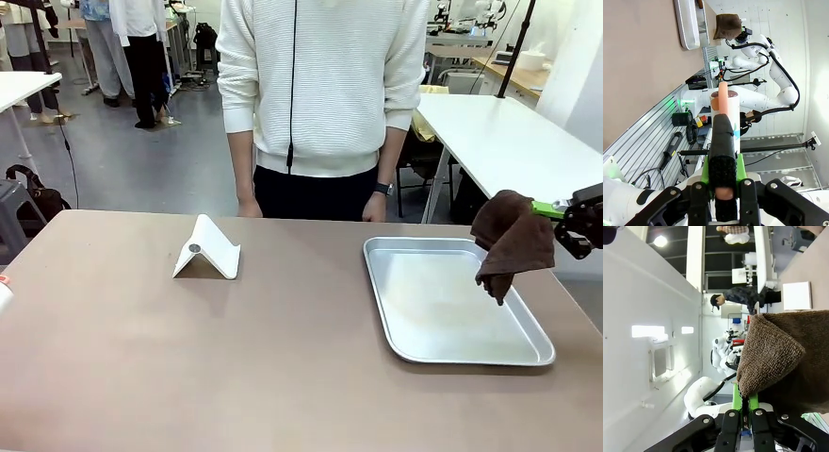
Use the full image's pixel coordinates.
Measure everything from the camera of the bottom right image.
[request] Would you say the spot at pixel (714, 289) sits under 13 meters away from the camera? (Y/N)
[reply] Y.
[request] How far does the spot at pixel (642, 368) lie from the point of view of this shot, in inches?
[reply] 99.6 inches.
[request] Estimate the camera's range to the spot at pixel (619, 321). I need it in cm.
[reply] 200.4 centimeters.
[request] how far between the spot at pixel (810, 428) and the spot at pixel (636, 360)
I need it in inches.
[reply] 103.2 inches.
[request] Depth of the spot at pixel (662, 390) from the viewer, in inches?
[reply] 124.2 inches.
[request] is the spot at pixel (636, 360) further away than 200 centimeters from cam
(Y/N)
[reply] Y.
